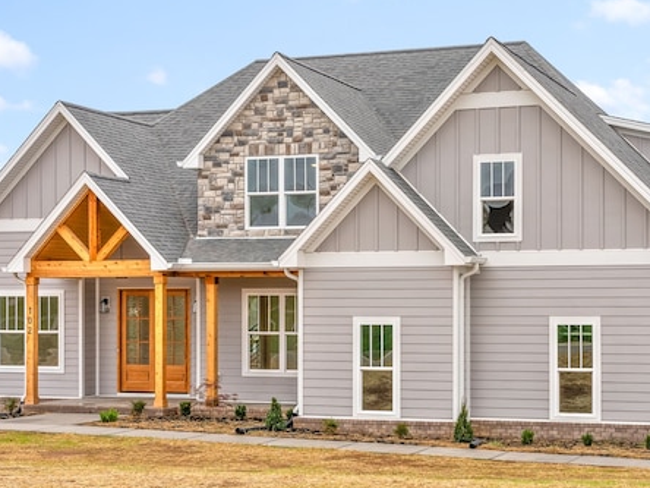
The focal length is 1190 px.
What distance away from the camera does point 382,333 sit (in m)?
21.8

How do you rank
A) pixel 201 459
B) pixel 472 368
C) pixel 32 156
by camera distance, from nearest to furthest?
pixel 201 459, pixel 472 368, pixel 32 156

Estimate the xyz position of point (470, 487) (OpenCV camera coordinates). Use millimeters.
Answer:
(1701, 2840, 13830)

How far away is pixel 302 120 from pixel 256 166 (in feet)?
4.58

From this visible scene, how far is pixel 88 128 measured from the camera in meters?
26.2

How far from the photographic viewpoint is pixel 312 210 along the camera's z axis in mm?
24432

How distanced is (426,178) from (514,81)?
2467 mm

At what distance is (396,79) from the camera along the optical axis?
2803 centimetres

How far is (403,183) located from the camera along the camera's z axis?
22.2 meters

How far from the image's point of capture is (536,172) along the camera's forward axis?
21599 millimetres

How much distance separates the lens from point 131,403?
25408 mm

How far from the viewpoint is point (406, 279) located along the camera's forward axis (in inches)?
847

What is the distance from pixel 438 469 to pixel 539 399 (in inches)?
181

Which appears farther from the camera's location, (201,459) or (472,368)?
(472,368)

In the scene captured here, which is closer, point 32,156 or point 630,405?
point 630,405

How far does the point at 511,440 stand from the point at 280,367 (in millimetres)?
5874

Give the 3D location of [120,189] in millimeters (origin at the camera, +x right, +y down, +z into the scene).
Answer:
(-4231, -1124, 24918)

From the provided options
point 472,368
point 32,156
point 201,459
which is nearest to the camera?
point 201,459

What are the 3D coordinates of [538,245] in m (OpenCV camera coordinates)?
(3.87, 0.03, 21.50)

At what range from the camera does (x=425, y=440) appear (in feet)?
69.3

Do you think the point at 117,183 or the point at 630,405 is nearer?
the point at 630,405

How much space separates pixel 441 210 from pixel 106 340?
889 cm

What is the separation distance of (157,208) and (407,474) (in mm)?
10814
